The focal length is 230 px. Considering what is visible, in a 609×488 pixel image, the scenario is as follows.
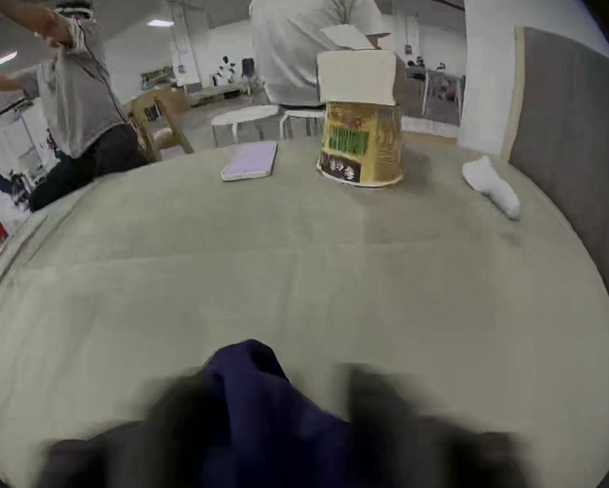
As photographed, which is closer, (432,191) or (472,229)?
(472,229)

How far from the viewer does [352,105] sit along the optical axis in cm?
23.1

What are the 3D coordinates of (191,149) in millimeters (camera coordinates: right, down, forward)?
(-614, -545, 1097)

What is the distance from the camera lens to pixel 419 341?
0.131m

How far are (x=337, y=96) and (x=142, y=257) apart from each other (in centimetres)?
27.6

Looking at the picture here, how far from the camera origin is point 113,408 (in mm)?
88

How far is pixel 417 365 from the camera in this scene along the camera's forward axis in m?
0.120

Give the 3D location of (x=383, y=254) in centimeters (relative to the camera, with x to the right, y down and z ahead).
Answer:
(6.9, 0.8, 19.1)

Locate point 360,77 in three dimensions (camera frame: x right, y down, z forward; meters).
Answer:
(0.062, -0.173, 0.193)

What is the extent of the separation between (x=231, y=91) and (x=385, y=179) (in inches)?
305.92

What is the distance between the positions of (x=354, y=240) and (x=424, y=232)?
7.7cm

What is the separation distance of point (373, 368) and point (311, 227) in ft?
0.460

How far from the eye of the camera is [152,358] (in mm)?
122

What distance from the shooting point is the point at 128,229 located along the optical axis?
24.6cm

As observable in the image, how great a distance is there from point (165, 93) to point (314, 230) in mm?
1150

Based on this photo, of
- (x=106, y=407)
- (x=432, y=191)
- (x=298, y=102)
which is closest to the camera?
(x=106, y=407)

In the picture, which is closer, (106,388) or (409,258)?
(106,388)

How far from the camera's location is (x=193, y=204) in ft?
0.893

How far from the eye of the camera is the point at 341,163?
0.931ft

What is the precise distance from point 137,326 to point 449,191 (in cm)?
38.7

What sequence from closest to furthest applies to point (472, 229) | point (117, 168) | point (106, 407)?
1. point (106, 407)
2. point (472, 229)
3. point (117, 168)

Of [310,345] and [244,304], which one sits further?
[244,304]

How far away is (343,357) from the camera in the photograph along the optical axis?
0.128 meters
